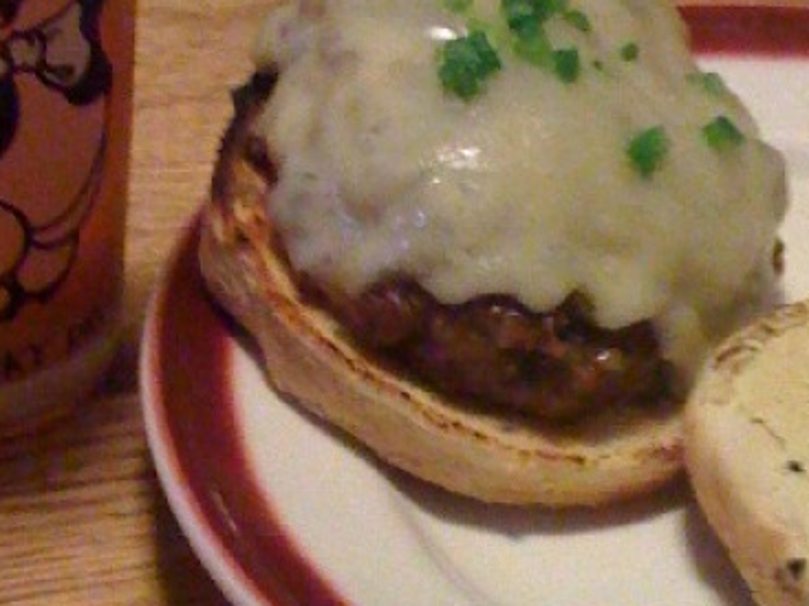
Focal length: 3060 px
The meat patty at <486, 333> is how far from the camera? Give it in mm.
Answer: 531 millimetres
What's the as-the-crow-flies distance from the toasted bread piece at <402, 397> to the melted swiss cheese at <512, 135>? Give it in mm.
Answer: 51 millimetres
